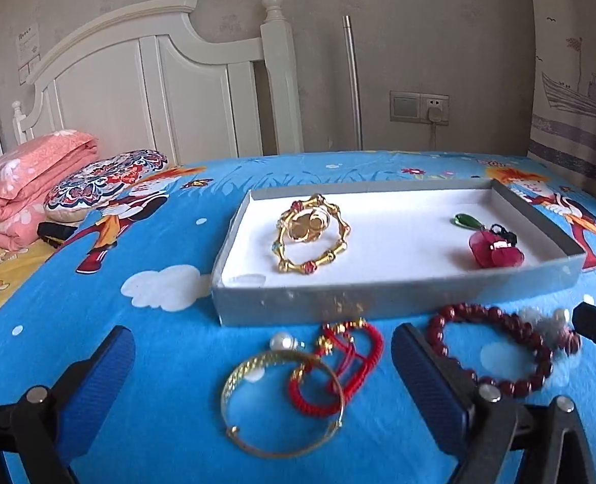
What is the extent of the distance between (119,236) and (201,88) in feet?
2.380

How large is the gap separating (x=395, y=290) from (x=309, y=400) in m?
0.081

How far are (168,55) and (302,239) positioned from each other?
920 mm

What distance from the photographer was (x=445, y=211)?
316mm

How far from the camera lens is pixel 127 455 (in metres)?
0.112

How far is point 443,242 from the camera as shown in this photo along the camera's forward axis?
26.5 cm

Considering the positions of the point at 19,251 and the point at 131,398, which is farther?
the point at 19,251

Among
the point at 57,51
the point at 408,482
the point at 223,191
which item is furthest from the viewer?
the point at 57,51

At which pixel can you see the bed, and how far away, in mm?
(163, 415), 137 mm

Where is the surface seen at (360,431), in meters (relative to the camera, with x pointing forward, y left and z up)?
(0.128, -0.032, -0.090)

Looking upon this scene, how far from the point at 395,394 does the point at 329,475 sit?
0.055 metres

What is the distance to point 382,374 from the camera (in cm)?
15.8

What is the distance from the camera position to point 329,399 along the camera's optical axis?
0.146m

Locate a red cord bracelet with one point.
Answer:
(326, 364)

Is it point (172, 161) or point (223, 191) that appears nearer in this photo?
point (223, 191)

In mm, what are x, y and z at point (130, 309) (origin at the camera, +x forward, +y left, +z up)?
(215, 129, -53)

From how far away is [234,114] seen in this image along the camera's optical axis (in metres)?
0.892

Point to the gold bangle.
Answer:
(282, 402)

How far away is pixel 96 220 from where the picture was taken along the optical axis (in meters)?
0.370

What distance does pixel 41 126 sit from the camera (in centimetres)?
110.0

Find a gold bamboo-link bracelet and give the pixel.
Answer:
(313, 235)
